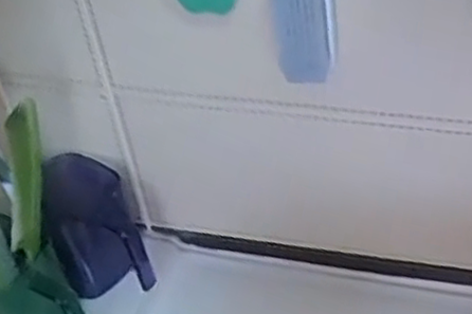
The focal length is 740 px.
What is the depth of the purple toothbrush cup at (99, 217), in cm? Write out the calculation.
Edges: (62, 153), (108, 291)
True size ~ 12.2 cm
Apparent size = sqrt((108 - 62)**2 + (291 - 153)**2) = 145 px
Depth = focal length * true size / apparent size = 740 * 12.2 / 145 = 62.3 cm
